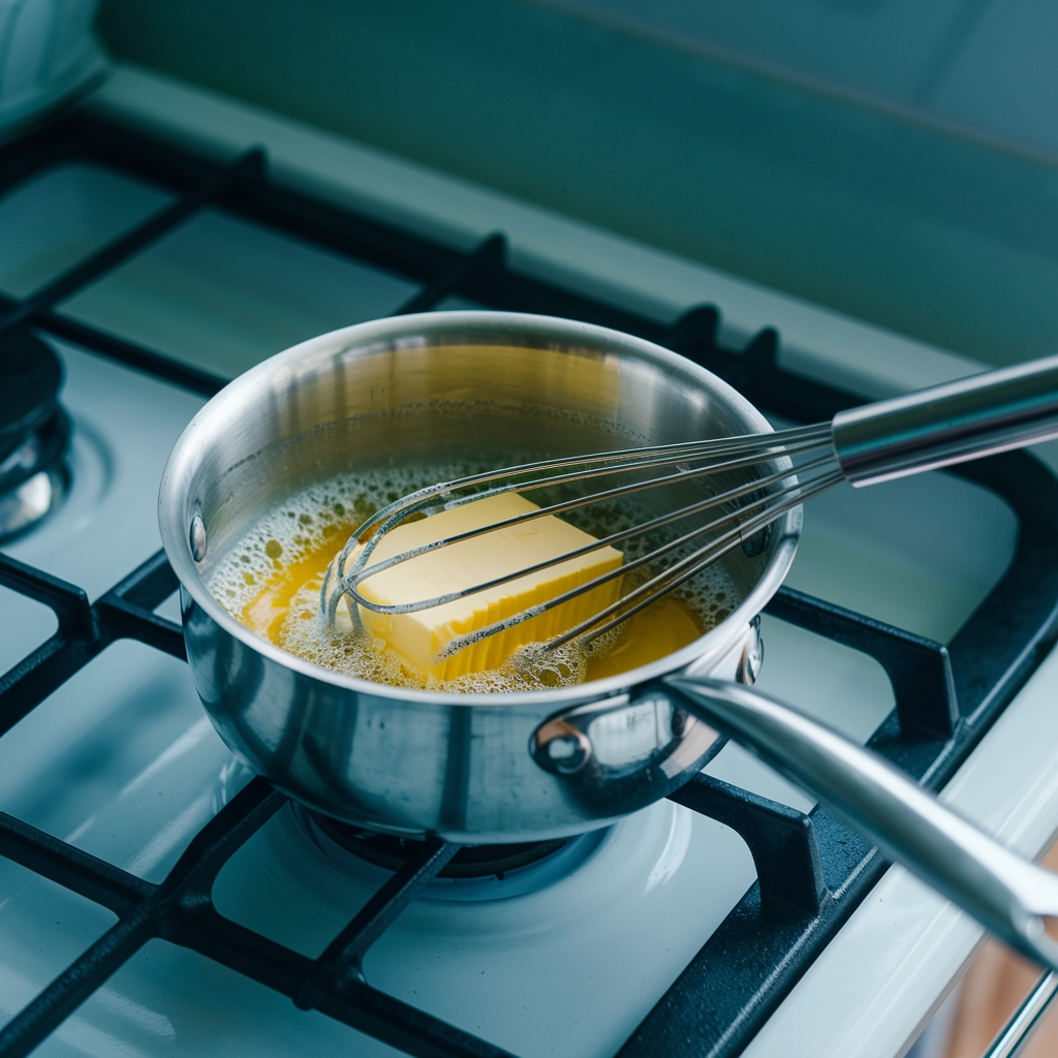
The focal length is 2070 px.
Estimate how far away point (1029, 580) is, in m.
0.615
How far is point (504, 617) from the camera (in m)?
0.531
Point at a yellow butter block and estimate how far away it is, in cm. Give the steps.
Location: (478, 570)
Endpoints: (360, 611), (620, 554)
Apparent span = √((620 - 360)² + (611 - 554)²) = 266 px
Physical span ≈ 6.9 cm
Distance = focal length × physical span / apparent span = 2070 × 6.9 / 266 = 53.7 cm
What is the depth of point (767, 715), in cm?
44.6
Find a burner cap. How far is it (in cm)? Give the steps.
Location: (458, 863)
Endpoints: (316, 825), (564, 845)
Apparent span = √((564 - 316)² + (845 - 825)²) = 249 px
Physical span ≈ 6.4 cm
Distance = focal length × physical span / apparent span = 2070 × 6.4 / 249 = 53.2 cm
